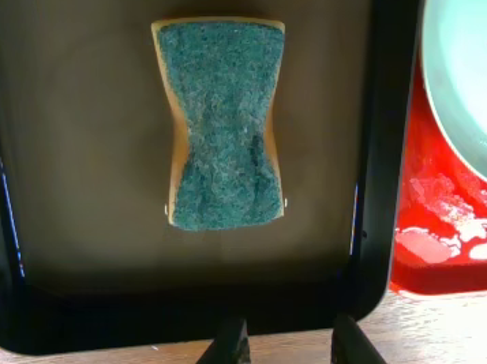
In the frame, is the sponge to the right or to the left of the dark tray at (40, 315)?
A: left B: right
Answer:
B
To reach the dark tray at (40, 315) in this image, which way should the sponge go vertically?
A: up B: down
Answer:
B
